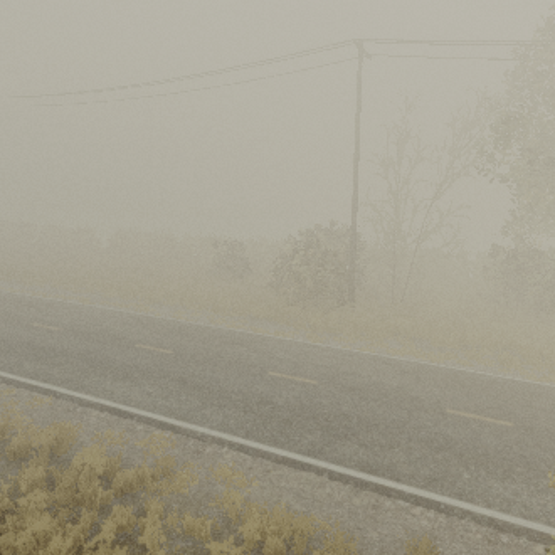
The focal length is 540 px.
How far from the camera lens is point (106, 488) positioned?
11.1m

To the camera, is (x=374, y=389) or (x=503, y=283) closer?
(x=374, y=389)

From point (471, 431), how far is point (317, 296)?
1229cm

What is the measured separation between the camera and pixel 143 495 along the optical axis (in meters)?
10.9

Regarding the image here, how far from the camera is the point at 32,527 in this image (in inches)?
366

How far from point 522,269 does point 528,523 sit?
51.0ft

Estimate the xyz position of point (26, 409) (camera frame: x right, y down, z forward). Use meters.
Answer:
(-6.42, 3.24, 14.32)

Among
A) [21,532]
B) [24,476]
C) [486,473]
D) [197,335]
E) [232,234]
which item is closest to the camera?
[21,532]

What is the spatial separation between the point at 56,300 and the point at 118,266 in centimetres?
913

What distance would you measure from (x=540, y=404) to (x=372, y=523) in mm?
6911

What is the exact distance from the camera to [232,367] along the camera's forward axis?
16.8 meters

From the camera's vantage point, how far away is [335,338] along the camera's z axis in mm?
20576

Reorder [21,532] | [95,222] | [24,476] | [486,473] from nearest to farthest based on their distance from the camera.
[21,532], [24,476], [486,473], [95,222]

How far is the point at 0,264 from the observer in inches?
1329

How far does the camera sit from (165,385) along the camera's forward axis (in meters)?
15.4

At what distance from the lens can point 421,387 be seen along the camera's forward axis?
1570 centimetres

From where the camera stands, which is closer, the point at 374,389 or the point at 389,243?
the point at 374,389

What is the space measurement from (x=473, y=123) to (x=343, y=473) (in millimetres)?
17159

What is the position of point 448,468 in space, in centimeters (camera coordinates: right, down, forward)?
(342, 372, 1179)

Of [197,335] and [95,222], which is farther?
[95,222]

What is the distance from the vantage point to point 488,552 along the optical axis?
32.0 ft

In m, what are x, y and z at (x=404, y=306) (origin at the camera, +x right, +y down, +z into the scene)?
(5.59, 1.13, 24.61)
